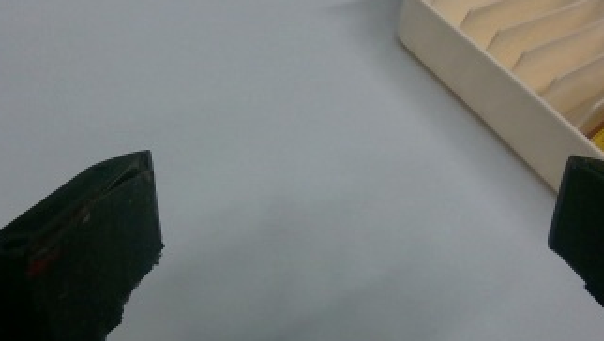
<question>Tell which is farther away: the surface at [308, 133] or the surface at [280, 332].</question>
<answer>The surface at [308, 133].</answer>
<question>Straight-line distance, the surface at [0, 163] to the surface at [196, 42] (mm)?</question>
<answer>147 millimeters.</answer>
<question>depth from camera for the surface at [194, 60]
Use mm.</question>
<answer>292 millimeters.</answer>
<question>Would you say the surface at [0, 163] is behind the surface at [196, 42], depth-wise, from the camera's view? Write 1 for yes and 0 for no.</question>
<answer>0</answer>
<question>Of the surface at [87, 147] and the surface at [400, 51], which is a longer way from the camera?</question>
<answer>The surface at [400, 51].</answer>
<question>Measure the straight-line distance from the surface at [194, 60] to the surface at [87, 147]. Use mm.</question>
<answer>96 millimeters.</answer>
